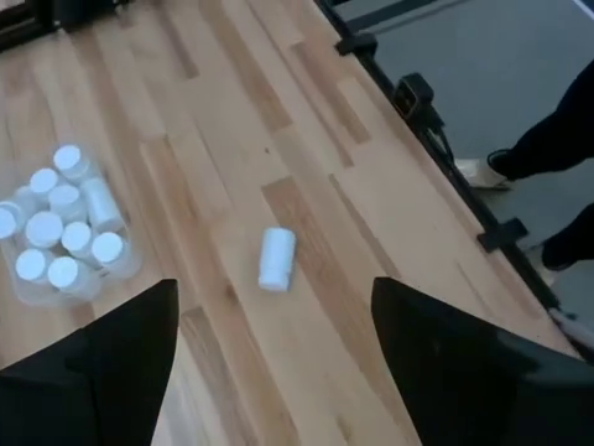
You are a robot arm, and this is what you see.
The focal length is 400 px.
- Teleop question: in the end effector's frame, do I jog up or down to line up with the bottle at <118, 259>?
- Go down.
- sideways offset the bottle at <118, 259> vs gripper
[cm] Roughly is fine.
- Roughly 16 cm left.
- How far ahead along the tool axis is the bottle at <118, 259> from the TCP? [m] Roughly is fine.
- Roughly 0.33 m ahead of the tips.
